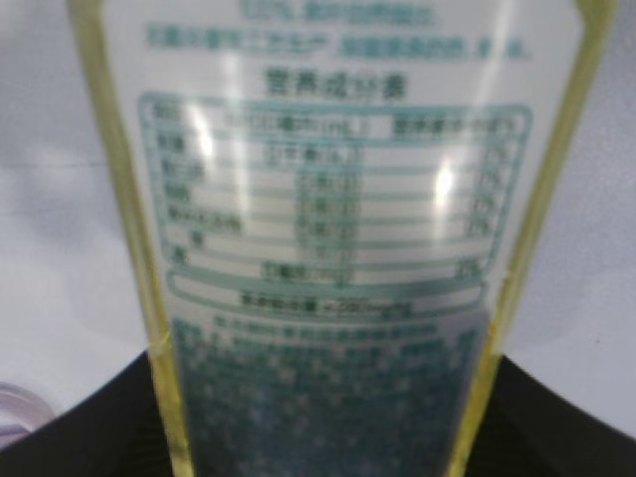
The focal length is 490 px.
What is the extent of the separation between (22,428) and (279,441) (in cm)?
13.8

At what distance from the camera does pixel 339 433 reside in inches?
2.50

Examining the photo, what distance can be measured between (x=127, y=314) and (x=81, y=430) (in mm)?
68

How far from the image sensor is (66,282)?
0.130 metres

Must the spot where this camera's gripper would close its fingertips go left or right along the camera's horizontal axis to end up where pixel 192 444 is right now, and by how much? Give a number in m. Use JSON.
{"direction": "left", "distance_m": 0.018}

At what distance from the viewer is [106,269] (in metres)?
0.128

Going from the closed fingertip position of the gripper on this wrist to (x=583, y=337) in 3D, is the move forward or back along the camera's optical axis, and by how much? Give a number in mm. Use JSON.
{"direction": "forward", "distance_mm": 19}

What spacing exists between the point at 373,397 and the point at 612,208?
9.0 centimetres

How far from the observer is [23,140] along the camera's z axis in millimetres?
110

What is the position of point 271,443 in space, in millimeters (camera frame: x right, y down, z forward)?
(-6, 30, 65)

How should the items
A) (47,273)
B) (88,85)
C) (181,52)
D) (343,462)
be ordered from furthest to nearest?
(47,273)
(88,85)
(343,462)
(181,52)

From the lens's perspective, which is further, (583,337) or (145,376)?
(583,337)

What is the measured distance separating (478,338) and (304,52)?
4.1 cm

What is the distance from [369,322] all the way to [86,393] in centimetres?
13.2

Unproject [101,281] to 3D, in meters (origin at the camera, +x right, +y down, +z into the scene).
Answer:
(-0.058, 0.016, 0.130)

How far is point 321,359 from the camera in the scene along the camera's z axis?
5.7 centimetres

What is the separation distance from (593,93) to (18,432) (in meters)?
0.194

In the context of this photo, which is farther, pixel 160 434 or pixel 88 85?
pixel 88 85

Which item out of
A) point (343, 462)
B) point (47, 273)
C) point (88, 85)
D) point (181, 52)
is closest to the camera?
point (181, 52)

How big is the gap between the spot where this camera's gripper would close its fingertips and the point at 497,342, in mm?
58

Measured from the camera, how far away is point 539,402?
77mm

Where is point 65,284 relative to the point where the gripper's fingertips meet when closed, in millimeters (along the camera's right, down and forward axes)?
(-67, -8, 10)

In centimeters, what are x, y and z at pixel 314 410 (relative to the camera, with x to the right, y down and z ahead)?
(-0.1, 2.4, 6.1)

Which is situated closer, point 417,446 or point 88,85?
point 417,446

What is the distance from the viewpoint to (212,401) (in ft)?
0.209

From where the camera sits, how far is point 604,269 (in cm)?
12.8

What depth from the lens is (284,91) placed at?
43mm
